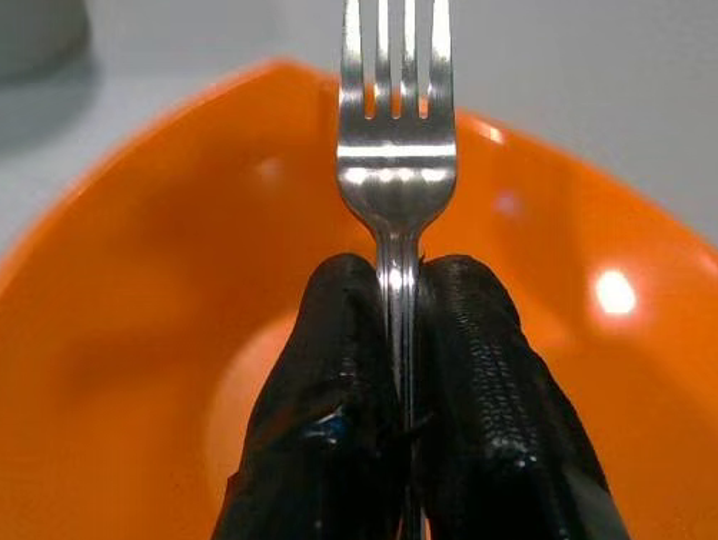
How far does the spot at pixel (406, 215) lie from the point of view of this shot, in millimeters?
110 millimeters.
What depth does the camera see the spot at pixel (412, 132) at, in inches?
4.7 inches.
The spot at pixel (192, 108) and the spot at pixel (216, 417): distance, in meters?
0.091 meters.
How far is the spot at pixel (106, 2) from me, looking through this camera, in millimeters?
266 millimeters.
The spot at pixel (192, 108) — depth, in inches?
6.1 inches.
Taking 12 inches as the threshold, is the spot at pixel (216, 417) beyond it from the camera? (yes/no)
No.
